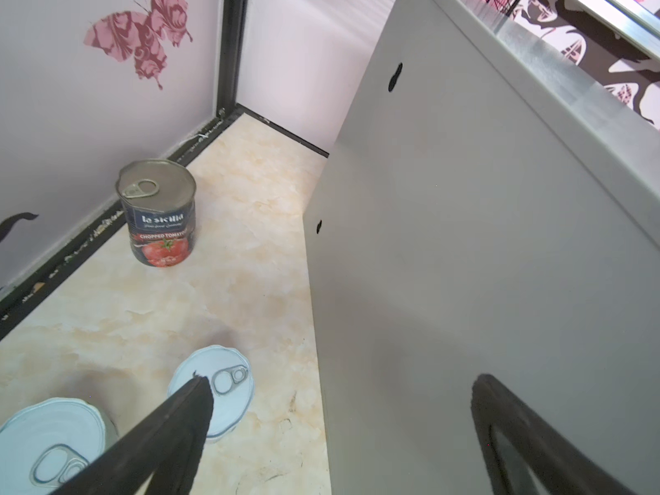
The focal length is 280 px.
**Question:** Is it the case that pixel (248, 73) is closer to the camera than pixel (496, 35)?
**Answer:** no

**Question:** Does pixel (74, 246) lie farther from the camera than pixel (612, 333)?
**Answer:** yes

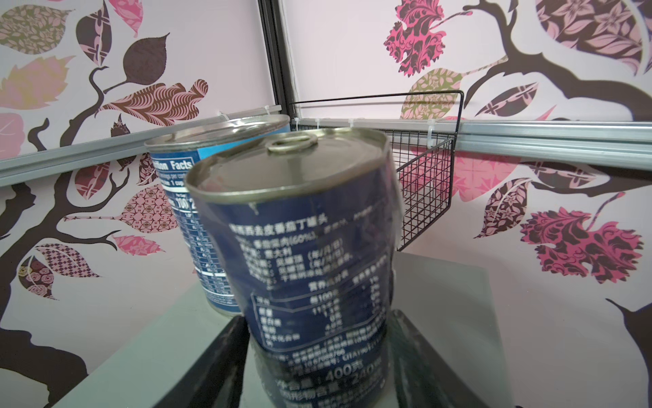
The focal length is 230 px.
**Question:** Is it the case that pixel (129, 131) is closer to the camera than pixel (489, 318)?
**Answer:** no

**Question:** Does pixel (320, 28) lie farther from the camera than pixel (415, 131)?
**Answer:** yes

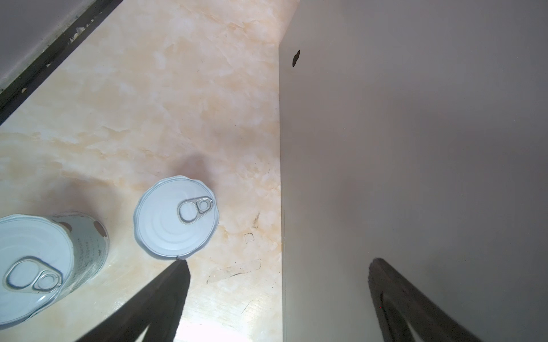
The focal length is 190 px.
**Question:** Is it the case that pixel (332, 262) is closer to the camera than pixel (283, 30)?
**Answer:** yes

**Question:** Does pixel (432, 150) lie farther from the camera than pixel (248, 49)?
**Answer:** no

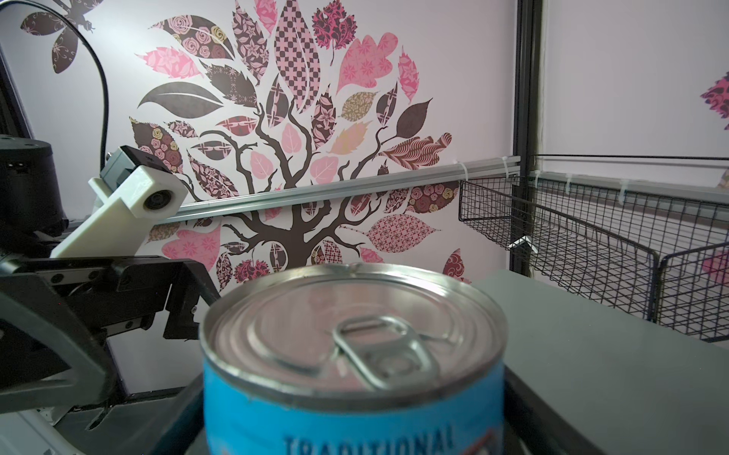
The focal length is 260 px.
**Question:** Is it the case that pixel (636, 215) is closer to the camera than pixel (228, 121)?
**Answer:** yes

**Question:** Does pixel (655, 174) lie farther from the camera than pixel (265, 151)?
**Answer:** no

